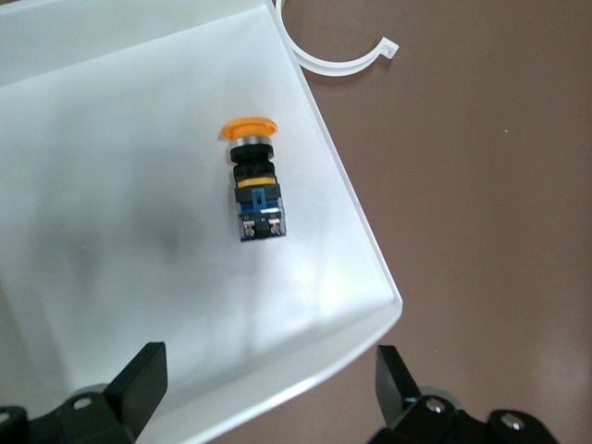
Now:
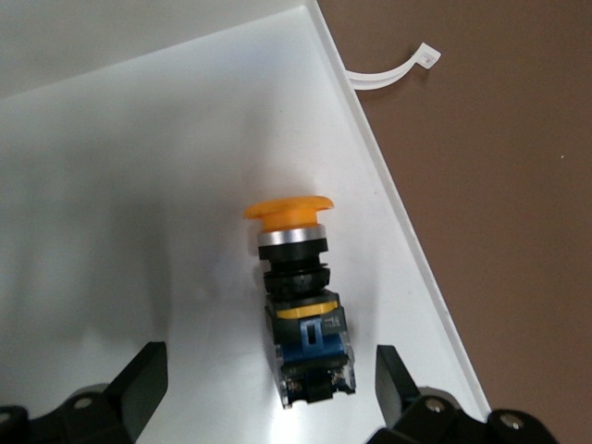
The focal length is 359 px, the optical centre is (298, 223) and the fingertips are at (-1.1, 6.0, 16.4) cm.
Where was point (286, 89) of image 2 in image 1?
[252, 60]
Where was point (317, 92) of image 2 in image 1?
[273, 62]
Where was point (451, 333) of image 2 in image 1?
[362, 218]
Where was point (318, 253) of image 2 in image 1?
[264, 153]
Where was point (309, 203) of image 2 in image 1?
[260, 121]
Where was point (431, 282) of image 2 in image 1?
[349, 187]
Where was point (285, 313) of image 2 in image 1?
[242, 183]
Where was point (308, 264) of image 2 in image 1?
[258, 159]
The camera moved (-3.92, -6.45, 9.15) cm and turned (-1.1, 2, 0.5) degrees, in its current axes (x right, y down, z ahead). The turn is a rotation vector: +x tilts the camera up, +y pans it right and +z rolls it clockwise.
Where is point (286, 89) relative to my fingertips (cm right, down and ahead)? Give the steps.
Same point in image 1: (252, 60)
Lens distortion: small
Without the rotation = (252, 60) rotated by (1.1, -2, -0.5) degrees = (237, 51)
Parallax in x = 237 - 286 = -49 px
Pixels from centre = 237 - 298 = -61 px
Depth = (focal length * move right - pixels from centre * move ahead) / parallax = (359 * (-3.92) - (-61) * 9.15) / (-49) = (-1407.28 - (-558.15)) / (-49) = -849.13 / (-49) = 17.3 cm
Right of the camera = (x - centre x) * depth / focal length = (286 - 298) * 17.3 / 359 = -0.6 cm
Down from the camera = (y - centre y) * depth / focal length = (89 - 223) * 17.3 / 359 = -6.5 cm
From the fingertips = (right, down, depth) - fingertips = (-0.6, -6.5, 17.3) - (-1.1, 6.0, 16.4) = (0.5, -12.5, 0.9) cm
Between the fingers? no
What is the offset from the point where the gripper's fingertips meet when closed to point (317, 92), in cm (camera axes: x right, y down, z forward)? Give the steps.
Same point in image 1: (273, 62)
Lens distortion: small
Without the rotation = (273, 62) rotated by (1.1, -2, -0.5) degrees = (259, 53)
Parallax in x = 259 - 317 = -58 px
Pixels from centre = 259 - 298 = -39 px
Depth = (focal length * move right - pixels from centre * move ahead) / parallax = (359 * (-3.92) - (-39) * 9.15) / (-58) = (-1407.28 - (-356.85)) / (-58) = -1050.43 / (-58) = 18.1 cm
Right of the camera = (x - centre x) * depth / focal length = (317 - 298) * 18.1 / 359 = 1.0 cm
Down from the camera = (y - centre y) * depth / focal length = (92 - 223) * 18.1 / 359 = -6.6 cm
From the fingertips = (right, down, depth) - fingertips = (1.0, -6.6, 18.1) - (-1.1, 6.0, 16.4) = (2.1, -12.6, 1.7) cm
Between the fingers? no
